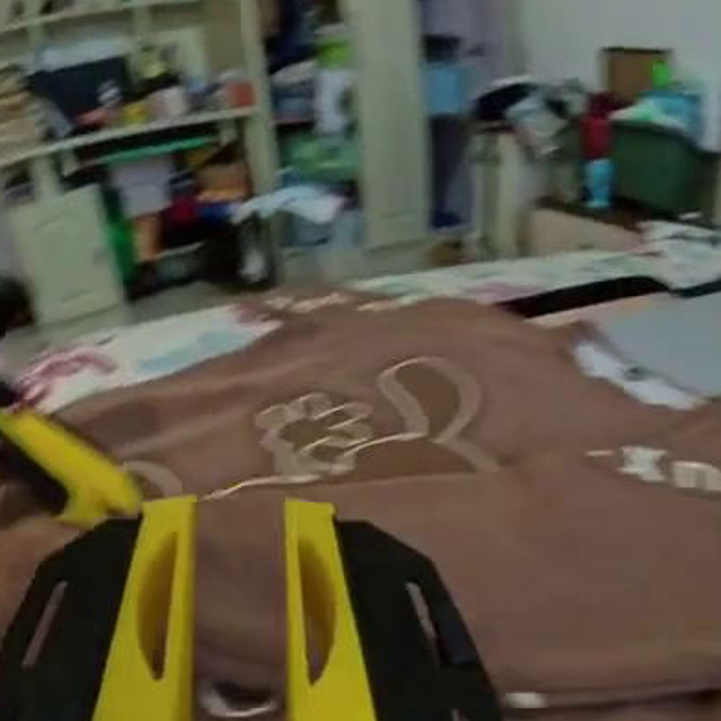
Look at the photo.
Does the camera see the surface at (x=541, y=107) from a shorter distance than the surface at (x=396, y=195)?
Yes
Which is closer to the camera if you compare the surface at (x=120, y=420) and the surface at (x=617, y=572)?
surface at (x=617, y=572)
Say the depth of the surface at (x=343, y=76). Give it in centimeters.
286.7
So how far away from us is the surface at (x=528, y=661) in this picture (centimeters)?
29.6
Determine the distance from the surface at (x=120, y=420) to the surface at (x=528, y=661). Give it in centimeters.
50.7
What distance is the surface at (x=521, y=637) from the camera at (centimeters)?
31.4
